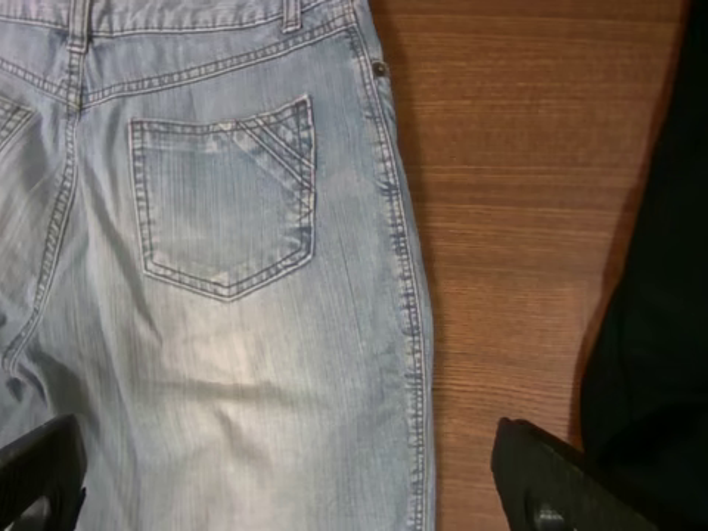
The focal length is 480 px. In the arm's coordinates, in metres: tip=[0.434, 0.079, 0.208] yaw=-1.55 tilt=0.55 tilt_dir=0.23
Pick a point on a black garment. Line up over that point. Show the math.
Black garment: pixel (679, 393)
Going straight down, the gripper lands at: (339, 359)
Error right in the image ≈ 0.187 m
Error up in the image ≈ -0.016 m
Image right, in the arm's axes = (cos(yaw), sin(yaw)) = (cos(-1.55), sin(-1.55)) = (0.021, -1.000)
Image up, in the arm's axes = (-sin(yaw), cos(yaw)) = (1.000, 0.021)
Move = error right · image right + error up · image up = 0.187 · (0.021, -1.000) + (-0.016) · (1.000, 0.021) = (-0.012, -0.187) m
New position = tip + move = (0.434, 0.079) + (-0.012, -0.187) = (0.422, -0.108) m
Distance to move = √((-0.012)² + (-0.187)²) = 0.187 m
Already lined up (within 0.02 m)? 0.187 ≥ 0.02, so no
